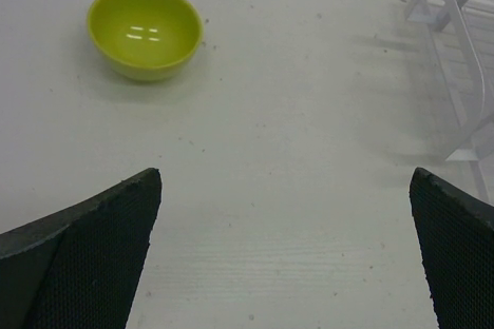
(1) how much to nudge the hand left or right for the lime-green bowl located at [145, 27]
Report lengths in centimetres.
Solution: left 16.5
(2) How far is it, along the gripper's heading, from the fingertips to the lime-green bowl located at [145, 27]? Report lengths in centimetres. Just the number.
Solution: 30.8
